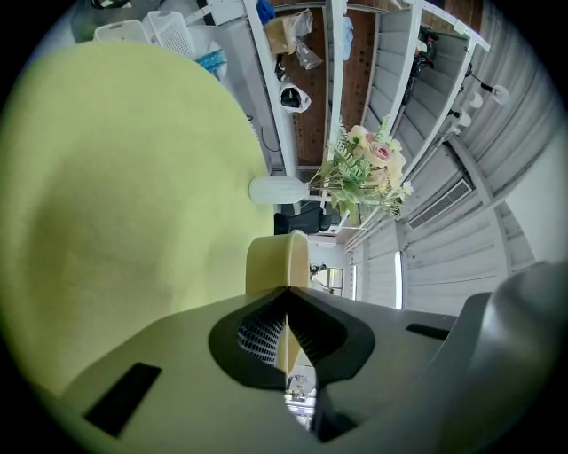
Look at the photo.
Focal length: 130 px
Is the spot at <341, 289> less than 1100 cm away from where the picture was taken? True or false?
true

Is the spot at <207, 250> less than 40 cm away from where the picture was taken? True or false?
true

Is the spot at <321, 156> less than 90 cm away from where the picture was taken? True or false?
false

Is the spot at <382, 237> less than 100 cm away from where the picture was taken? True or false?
false

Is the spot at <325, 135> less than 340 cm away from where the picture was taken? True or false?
true

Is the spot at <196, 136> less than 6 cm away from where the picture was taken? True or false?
false

